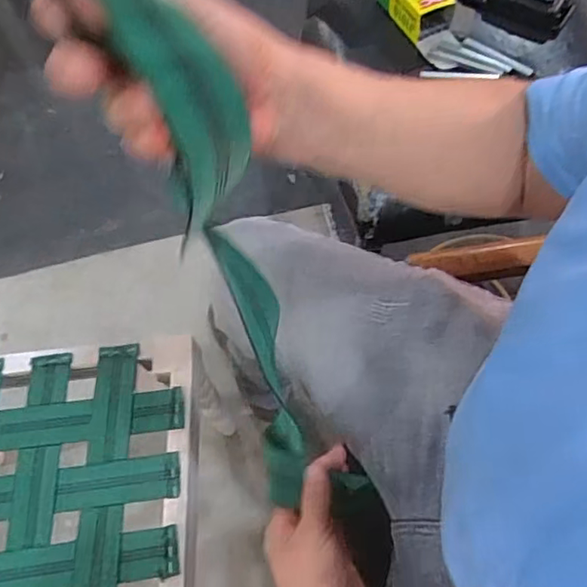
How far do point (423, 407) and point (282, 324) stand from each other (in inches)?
6.68

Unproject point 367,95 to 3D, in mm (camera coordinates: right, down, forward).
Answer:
(48, -128, 353)

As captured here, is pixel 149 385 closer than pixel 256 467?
Yes

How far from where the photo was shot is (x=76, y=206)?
1.32m

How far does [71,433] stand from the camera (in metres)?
0.64

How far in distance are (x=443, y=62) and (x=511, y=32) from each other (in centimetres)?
11.9

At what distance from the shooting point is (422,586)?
48.4cm

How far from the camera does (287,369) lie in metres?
0.60

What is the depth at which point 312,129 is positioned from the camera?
0.34 m

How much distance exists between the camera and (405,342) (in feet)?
1.67

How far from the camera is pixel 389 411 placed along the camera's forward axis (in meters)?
0.52

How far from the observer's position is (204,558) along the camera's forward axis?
3.234ft

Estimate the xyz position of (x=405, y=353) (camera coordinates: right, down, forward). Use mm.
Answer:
(102, 53, 506)

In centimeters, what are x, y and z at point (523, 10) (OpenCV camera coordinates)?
(34.6, -42.5, 80.7)

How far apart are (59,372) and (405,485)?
406 mm

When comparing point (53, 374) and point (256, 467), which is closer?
point (53, 374)

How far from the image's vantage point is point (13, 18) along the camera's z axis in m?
1.65

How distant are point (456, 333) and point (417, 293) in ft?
0.17

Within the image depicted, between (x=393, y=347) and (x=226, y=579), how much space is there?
657mm

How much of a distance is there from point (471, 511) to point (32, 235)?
3.943 feet

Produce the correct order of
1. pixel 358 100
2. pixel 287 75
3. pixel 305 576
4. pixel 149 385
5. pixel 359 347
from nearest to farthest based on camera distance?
pixel 287 75 → pixel 358 100 → pixel 305 576 → pixel 359 347 → pixel 149 385

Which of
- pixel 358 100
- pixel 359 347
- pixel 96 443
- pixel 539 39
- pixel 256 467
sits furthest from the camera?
pixel 256 467
